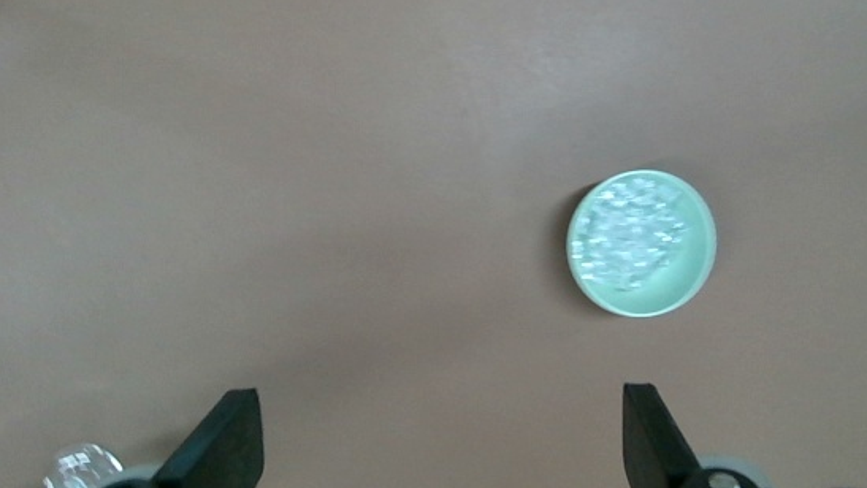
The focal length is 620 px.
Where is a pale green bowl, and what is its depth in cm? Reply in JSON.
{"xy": [672, 285], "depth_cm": 58.6}
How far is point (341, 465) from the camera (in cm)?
59.8
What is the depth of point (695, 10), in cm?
61.1
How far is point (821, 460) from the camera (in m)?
0.637
